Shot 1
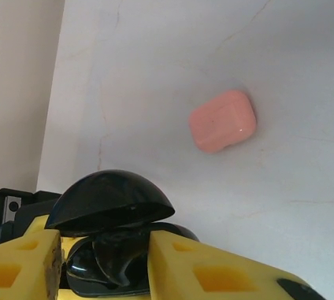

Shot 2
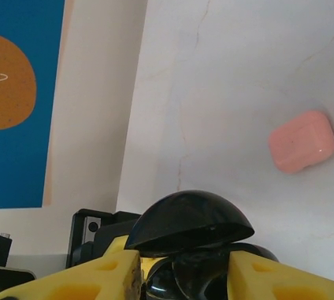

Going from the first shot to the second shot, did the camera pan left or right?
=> left
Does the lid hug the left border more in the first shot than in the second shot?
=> yes
